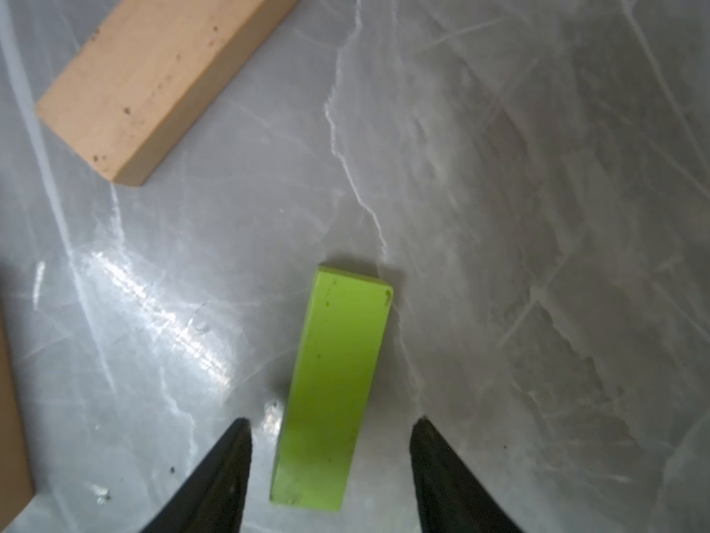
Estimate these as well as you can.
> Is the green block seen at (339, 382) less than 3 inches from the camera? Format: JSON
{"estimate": false}
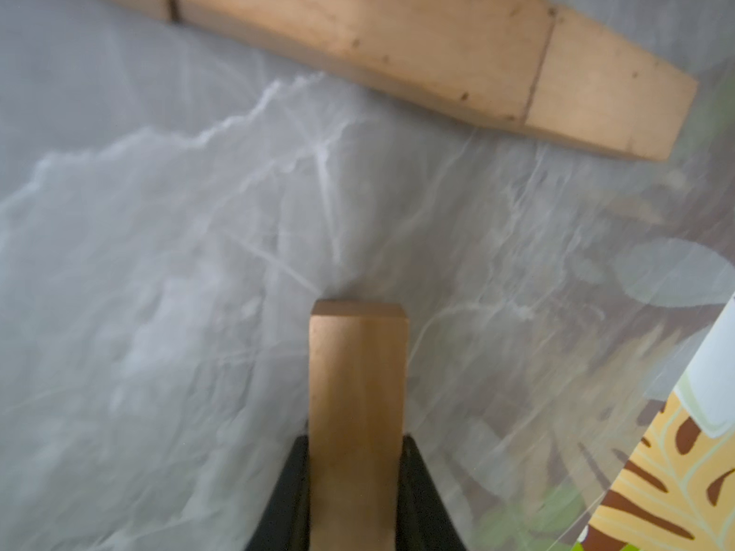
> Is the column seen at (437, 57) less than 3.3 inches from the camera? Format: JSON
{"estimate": true}
